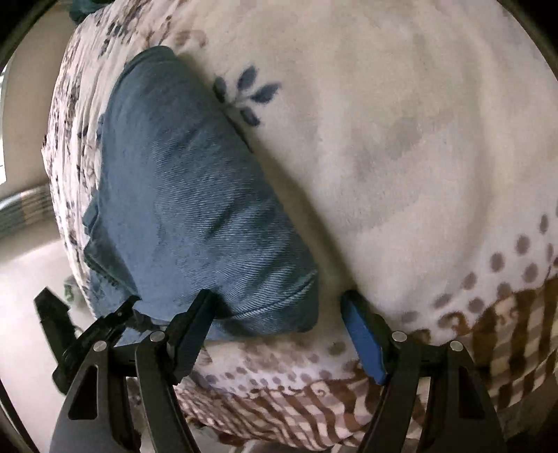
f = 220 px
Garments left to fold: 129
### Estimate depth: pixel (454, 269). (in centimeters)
7.1 cm

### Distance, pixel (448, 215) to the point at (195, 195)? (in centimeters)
10.8 cm

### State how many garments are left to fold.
There are 129 garments left to fold.

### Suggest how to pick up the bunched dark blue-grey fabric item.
Pinch a fold and lift gently.

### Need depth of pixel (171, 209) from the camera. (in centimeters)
9.8 cm

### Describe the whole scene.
A bunched, dark blue-grey fabric item lies on a wrinkled, pale cloth with printed patterns, including dark leaf shapes and brown spots. Two black gripper fingers reach in from the bottom of the view. More dark, ribbed parts show at the left edge.

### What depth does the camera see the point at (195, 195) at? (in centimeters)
8.8 cm

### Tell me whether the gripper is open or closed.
The gripper is open, with a gap between its two fingers.

